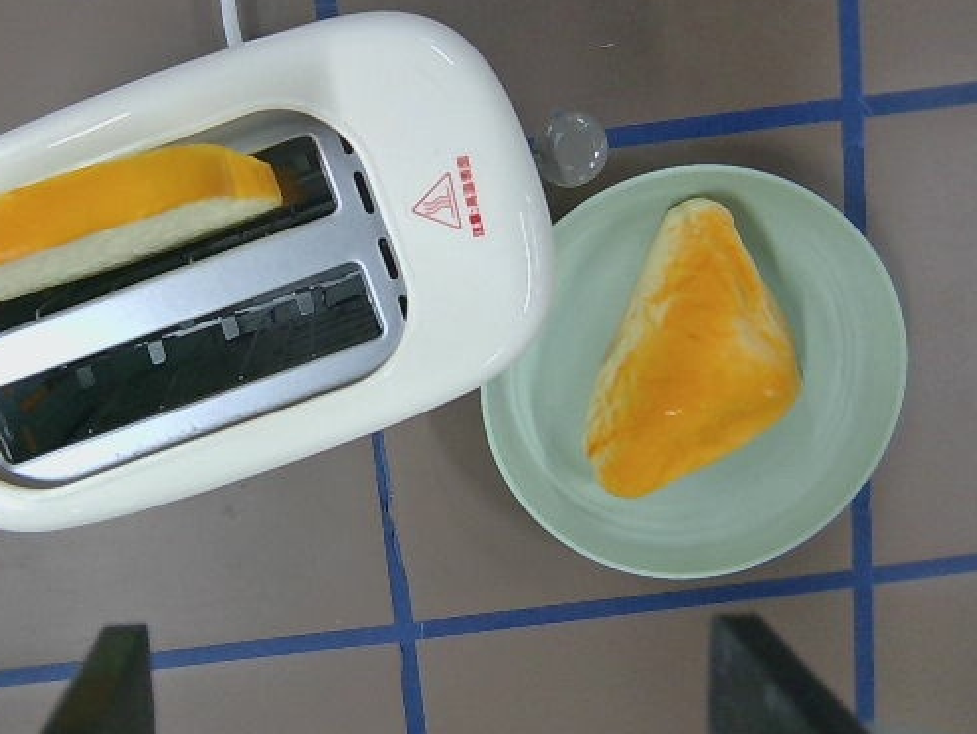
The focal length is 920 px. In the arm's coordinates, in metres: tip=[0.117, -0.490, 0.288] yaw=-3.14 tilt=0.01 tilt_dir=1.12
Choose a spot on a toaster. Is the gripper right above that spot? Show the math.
Toaster: at (165, 376)
Where the gripper would land: (395, 435)
Error right in the picture ≈ -0.082 m
Error up in the picture ≈ 0.013 m
Picture right, in the arm's axes = (cos(yaw), sin(yaw)) = (cos(-3.14), sin(-3.14)) = (-1.000, -0.002)
Picture up, in the arm's axes = (-sin(yaw), cos(yaw)) = (0.002, -1.000)
Move = error right × picture right + error up × picture up = -0.082 × (-1.000, -0.002) + 0.013 × (0.002, -1.000) = (0.082, -0.013) m
New position = tip + move = (0.117, -0.490) + (0.082, -0.013) = (0.199, -0.503) m
Distance to move = √(0.082² + (-0.013)²) = 0.083 m
Lined up (within 0.02 m)? 0.083 ≥ 0.02, so no
